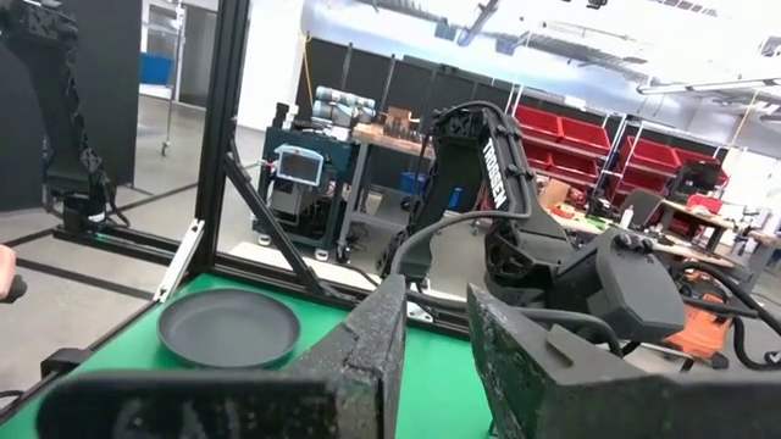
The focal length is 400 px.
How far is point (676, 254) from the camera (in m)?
2.804
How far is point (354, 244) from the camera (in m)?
3.128
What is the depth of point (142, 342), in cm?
50.8
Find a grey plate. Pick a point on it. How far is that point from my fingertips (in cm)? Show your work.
Where the fingertips would meet: pixel (430, 288), depth ≈ 10.9 cm
Grey plate: pixel (226, 328), depth ≈ 57.1 cm
Ahead = object depth - fingertip depth = 57.1 - 10.9 = 46.2 cm
Right of the fingertips ≈ -25.1 cm
Down from the fingertips ≈ 13.7 cm
Total distance = sqrt(ahead^2 + right^2 + down^2) = sqrt(46.2^2 + (-25.1)^2 + 13.7^2) = 54.3 cm
